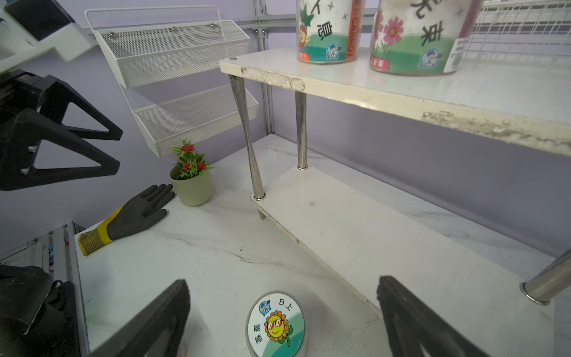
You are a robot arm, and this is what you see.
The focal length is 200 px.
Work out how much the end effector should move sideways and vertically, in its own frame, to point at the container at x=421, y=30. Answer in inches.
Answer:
right by 4.6 inches; up by 4.5 inches
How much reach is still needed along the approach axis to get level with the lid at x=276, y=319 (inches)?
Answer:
3.9 inches
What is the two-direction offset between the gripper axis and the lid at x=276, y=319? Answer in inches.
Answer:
left by 0.3 inches; down by 7.8 inches
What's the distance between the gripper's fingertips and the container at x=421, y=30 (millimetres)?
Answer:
215 millimetres
